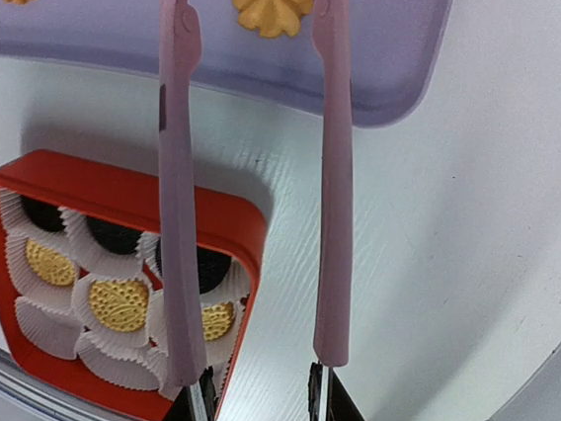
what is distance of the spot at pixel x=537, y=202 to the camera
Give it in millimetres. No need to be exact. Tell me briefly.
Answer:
Around 201 mm.
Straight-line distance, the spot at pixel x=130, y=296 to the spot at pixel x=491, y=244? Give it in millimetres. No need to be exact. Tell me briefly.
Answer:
Around 264 mm, point to point.
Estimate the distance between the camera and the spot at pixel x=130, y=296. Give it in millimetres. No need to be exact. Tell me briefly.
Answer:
222 mm or so.
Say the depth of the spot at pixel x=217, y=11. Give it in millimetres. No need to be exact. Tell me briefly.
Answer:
Looks like 159 mm.
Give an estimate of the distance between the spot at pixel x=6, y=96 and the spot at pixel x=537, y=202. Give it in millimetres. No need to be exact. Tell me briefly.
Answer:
Close to 391 mm.
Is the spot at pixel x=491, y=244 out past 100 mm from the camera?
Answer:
Yes
